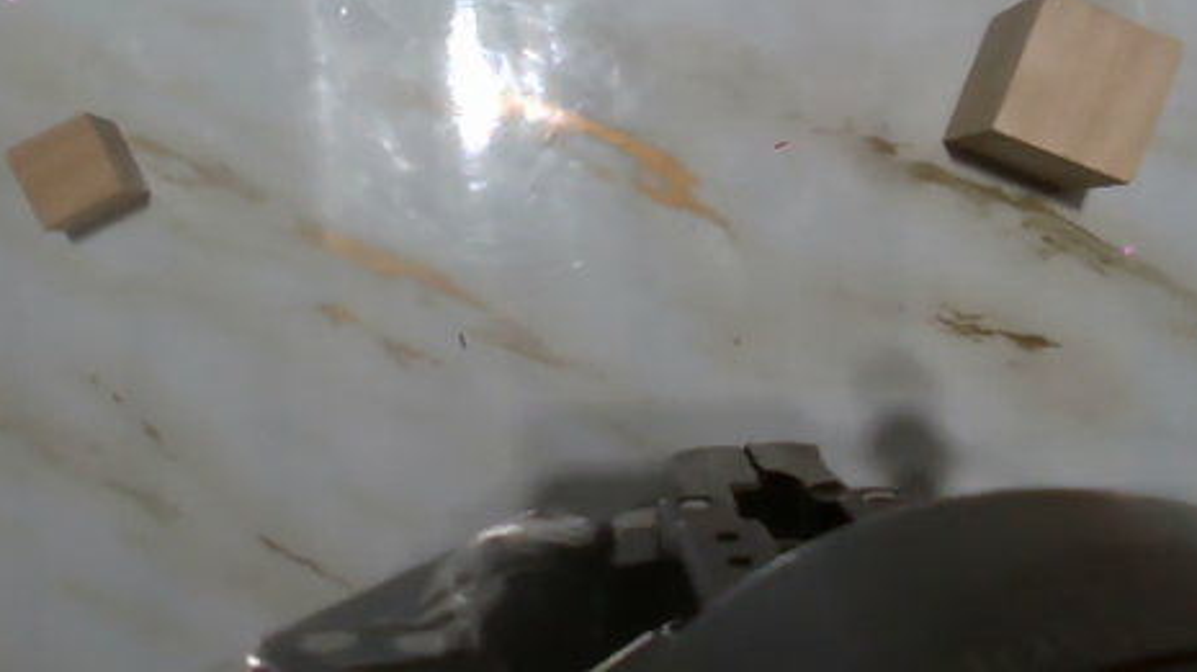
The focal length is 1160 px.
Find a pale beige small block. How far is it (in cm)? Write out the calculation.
Location: (1064, 91)
Edges: (976, 59), (1151, 128)
Size in the image = sqrt((1151 - 976)**2 + (128 - 59)**2) = 188 px
Real size ~ 6.2 cm
Depth = focal length * real size / size in the image = 1160 * 6.2 / 188 = 38.3 cm
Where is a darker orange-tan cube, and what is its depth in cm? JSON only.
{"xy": [78, 173], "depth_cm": 39.1}
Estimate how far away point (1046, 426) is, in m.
0.427
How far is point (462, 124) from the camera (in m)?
0.424
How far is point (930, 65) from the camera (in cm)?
42.9
